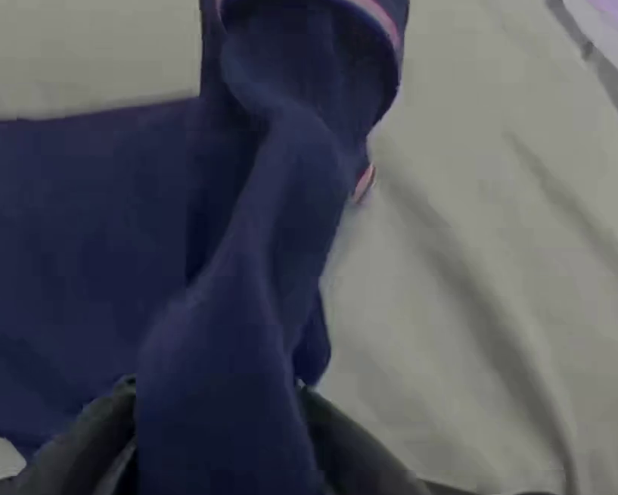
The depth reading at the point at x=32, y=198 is 18.9 centimeters.
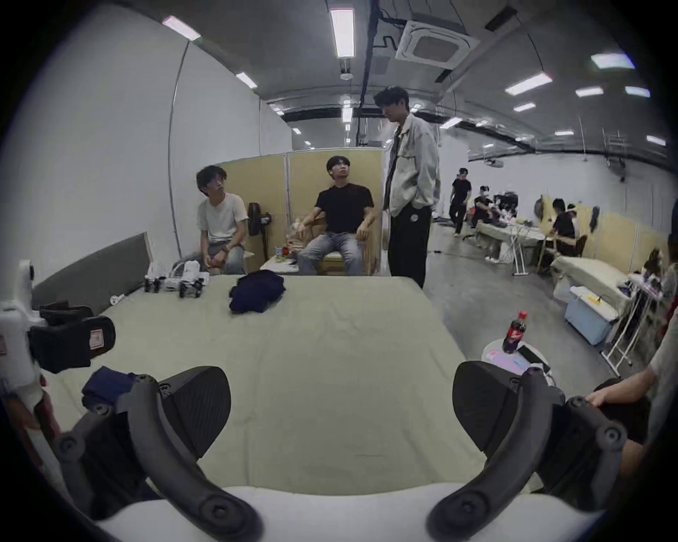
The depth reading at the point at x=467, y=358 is 108.1 centimeters.
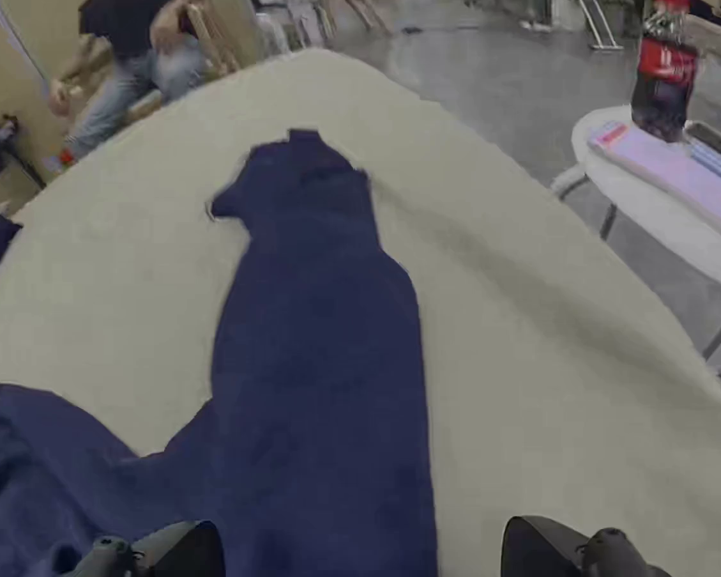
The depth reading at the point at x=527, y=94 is 141.4 centimeters.
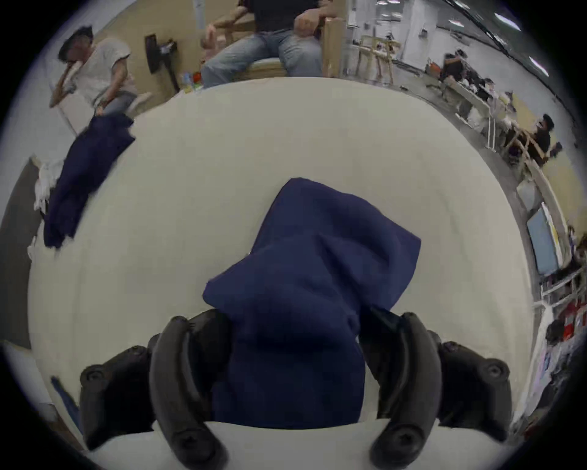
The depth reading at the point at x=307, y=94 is 22.9 centimeters.
